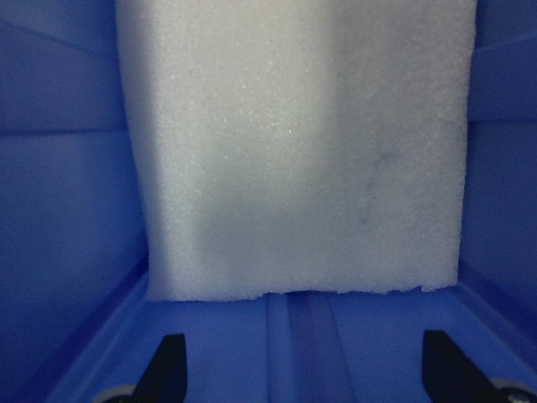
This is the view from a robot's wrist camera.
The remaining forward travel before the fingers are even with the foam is 1.5 inches.
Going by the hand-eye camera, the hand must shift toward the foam up.
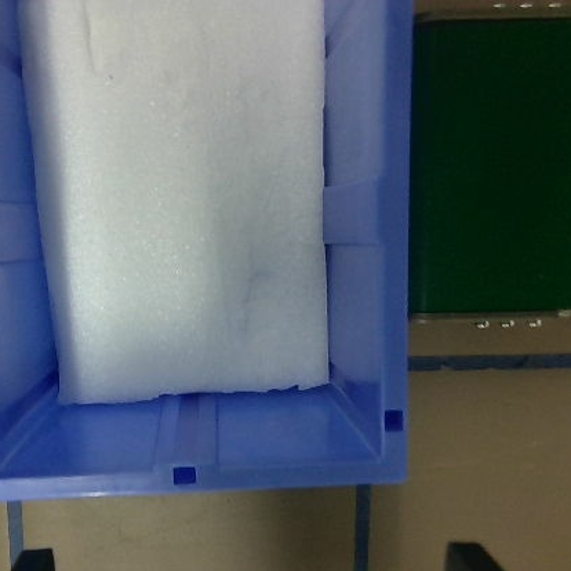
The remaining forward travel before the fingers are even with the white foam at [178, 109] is 8.9 inches.
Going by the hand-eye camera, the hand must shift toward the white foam up.
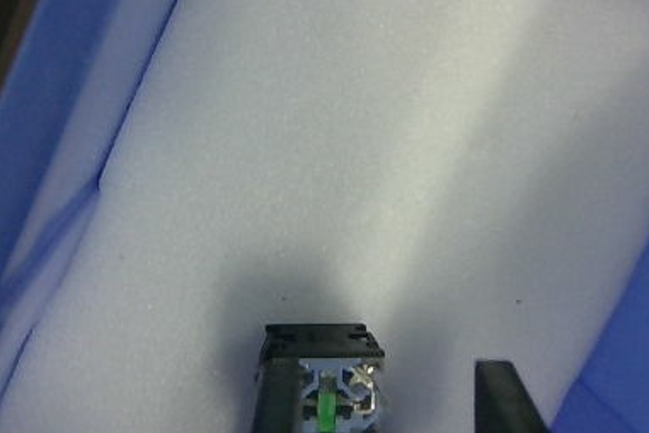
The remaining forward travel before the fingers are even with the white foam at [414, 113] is 3.9 inches.
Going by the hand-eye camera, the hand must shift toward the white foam up.
